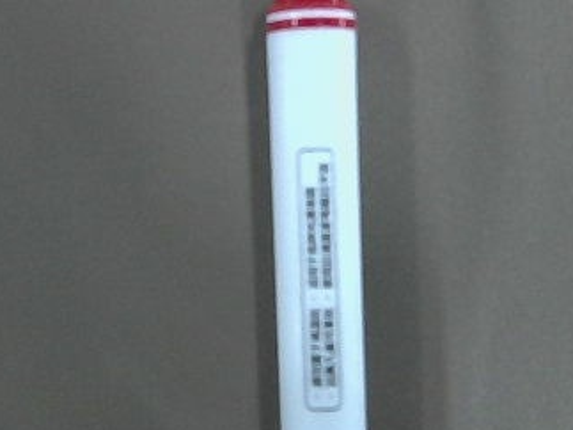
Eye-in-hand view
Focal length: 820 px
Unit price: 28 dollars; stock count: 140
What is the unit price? 28 dollars
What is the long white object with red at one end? It looks like a pen or marker.
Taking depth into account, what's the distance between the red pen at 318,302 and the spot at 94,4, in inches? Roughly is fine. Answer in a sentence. The segment joining the red pen at 318,302 and the spot at 94,4 has a length of 3 in.
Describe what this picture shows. A white pen-like object with a red end and a panel of blurry dark print lies on a plain grey-brown surface.
